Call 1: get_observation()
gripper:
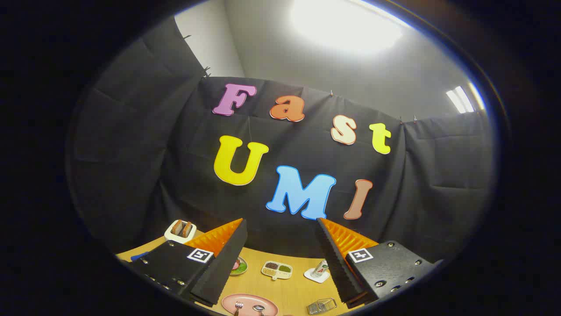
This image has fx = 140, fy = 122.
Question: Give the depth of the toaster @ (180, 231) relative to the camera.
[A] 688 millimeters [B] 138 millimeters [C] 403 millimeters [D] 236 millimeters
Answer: C

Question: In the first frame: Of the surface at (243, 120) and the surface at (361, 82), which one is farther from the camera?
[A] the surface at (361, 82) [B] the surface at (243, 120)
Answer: A

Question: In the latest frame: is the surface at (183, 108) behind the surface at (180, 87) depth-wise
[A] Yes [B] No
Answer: A

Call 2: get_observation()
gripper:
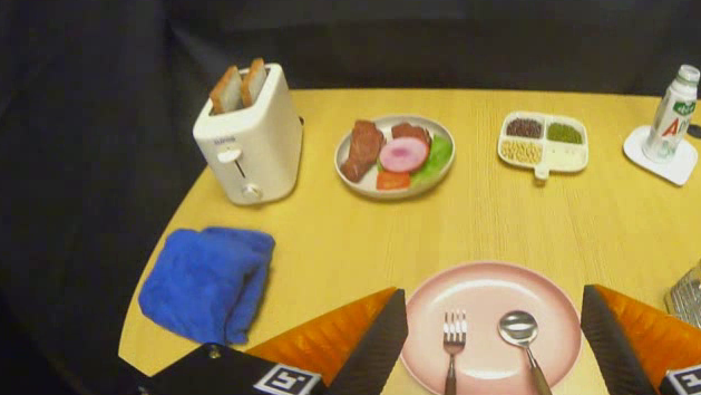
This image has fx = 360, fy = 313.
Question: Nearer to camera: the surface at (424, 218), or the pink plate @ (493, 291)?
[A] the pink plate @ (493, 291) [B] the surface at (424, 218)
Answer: A

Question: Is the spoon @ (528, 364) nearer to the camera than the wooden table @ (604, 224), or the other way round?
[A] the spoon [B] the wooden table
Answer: A

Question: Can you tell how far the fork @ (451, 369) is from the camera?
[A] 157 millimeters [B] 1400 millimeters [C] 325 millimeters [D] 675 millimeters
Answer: C

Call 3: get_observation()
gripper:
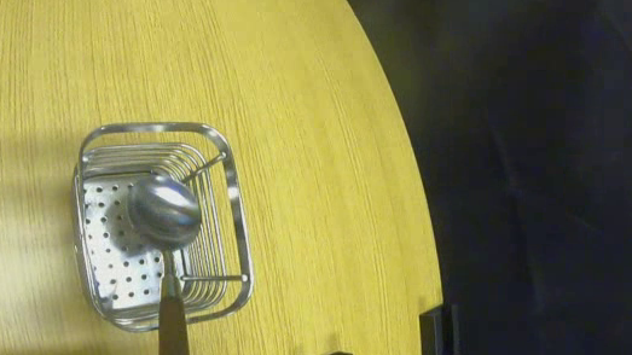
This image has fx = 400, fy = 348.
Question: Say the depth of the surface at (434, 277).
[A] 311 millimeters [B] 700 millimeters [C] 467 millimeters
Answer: C

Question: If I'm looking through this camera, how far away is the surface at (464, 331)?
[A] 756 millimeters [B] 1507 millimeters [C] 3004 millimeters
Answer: A

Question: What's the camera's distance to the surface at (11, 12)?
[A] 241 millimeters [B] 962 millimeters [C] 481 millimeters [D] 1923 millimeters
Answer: A

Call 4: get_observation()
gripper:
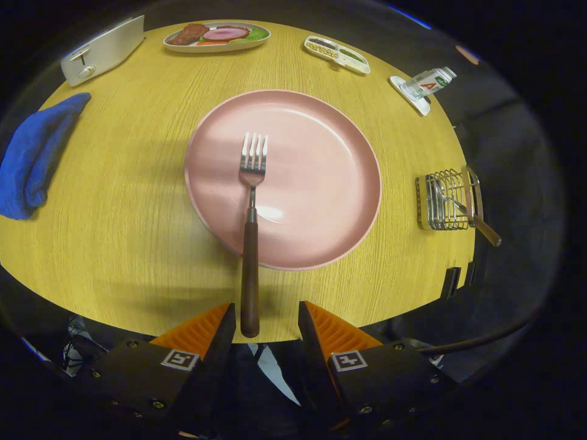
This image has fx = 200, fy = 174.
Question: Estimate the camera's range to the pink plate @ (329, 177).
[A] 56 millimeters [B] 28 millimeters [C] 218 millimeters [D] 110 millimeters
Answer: C

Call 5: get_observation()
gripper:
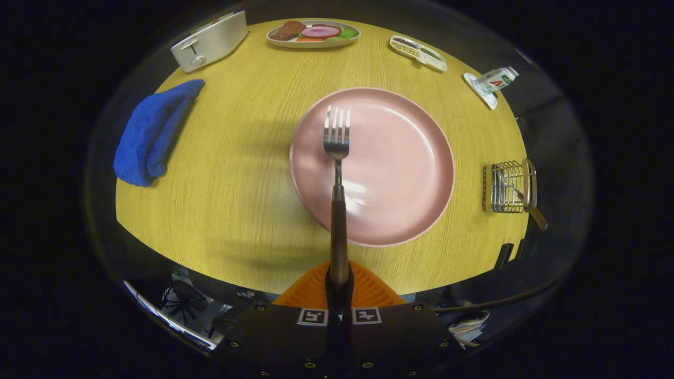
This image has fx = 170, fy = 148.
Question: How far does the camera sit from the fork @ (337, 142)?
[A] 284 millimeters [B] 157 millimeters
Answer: B

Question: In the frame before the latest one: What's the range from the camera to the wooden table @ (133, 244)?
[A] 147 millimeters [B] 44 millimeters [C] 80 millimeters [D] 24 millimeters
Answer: A

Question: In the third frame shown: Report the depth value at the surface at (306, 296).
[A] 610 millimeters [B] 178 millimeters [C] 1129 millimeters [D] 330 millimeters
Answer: D

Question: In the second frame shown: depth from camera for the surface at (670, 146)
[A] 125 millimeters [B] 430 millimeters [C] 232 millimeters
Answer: B

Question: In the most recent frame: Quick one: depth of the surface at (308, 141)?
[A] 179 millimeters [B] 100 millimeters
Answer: A

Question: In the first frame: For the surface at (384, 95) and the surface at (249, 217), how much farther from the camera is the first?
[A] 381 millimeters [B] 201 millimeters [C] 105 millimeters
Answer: A

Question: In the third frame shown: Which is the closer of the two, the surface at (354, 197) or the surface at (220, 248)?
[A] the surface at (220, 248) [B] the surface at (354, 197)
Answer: A

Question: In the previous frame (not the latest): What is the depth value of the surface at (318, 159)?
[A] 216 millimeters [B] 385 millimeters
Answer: A

